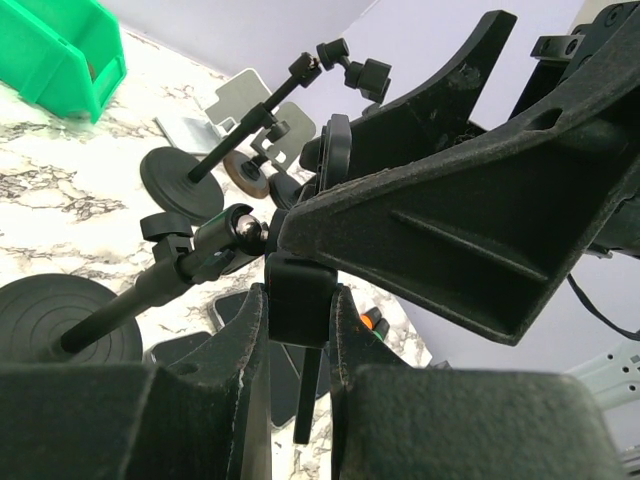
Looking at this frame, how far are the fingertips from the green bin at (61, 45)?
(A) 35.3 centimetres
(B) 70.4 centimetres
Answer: (A) 35.3 centimetres
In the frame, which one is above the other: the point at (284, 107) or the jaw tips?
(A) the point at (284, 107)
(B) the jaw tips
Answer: (A) the point at (284, 107)
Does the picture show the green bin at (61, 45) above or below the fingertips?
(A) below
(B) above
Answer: (B) above
